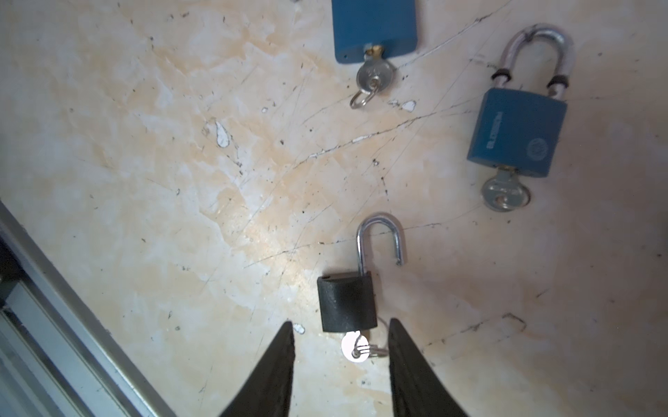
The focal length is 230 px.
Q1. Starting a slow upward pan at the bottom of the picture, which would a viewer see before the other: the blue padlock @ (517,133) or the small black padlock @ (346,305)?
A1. The small black padlock.

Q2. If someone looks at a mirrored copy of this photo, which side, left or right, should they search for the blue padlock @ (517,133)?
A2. Left.

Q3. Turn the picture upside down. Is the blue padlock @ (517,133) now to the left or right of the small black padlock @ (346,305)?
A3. Left.

